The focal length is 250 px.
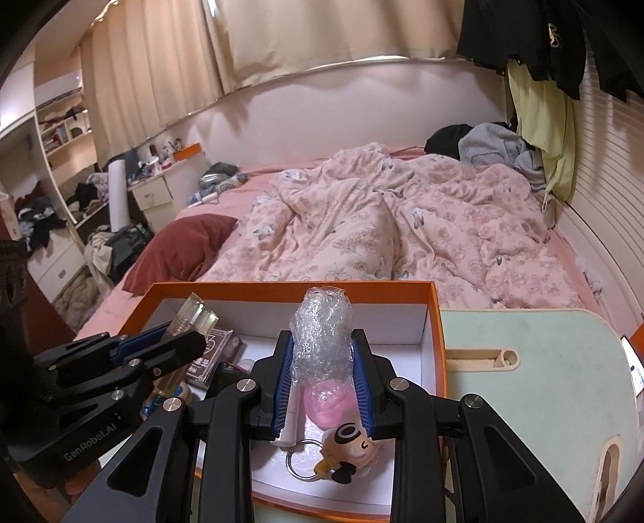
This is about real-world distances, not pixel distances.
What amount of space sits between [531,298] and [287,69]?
54.79 inches

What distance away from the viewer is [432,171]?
2.827 ft

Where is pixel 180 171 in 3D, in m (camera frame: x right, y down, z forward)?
(-0.861, -0.618, 1.228)

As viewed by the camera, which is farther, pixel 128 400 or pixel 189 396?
pixel 189 396

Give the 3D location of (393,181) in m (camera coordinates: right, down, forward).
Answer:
(0.254, -0.330, 0.817)

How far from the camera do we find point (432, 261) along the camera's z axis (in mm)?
560

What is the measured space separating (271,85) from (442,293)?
132.5 centimetres

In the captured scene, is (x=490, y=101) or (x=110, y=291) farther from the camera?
(x=110, y=291)

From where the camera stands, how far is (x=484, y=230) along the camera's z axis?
52.5 centimetres

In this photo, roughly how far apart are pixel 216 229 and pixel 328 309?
87.9 centimetres

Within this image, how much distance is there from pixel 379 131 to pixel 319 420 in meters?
1.326

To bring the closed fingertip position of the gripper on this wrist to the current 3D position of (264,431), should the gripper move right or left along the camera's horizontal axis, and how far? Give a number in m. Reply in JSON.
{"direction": "left", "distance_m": 0.019}

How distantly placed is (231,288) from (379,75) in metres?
1.272

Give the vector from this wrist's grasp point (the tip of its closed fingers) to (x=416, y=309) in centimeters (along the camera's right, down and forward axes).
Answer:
(6.0, -1.3, 2.3)

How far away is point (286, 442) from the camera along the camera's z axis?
127 mm

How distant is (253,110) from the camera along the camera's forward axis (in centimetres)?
116.6

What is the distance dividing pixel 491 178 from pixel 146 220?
1.984 meters

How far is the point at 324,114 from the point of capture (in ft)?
3.693

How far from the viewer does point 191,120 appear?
1.246m

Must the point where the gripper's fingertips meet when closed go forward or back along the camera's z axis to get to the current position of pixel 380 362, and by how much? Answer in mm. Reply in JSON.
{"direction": "back", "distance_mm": 37}

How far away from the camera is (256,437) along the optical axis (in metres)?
0.064

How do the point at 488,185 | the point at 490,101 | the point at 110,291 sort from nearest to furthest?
the point at 488,185
the point at 490,101
the point at 110,291

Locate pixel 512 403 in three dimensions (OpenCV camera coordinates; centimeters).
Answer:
(13.4, 9.1, 11.6)

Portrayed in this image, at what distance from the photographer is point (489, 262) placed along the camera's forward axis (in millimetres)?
478

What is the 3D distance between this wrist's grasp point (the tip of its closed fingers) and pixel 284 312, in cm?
5.9

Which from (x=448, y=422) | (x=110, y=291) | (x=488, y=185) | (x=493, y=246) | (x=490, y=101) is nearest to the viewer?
(x=448, y=422)

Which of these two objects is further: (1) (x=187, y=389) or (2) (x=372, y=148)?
(2) (x=372, y=148)
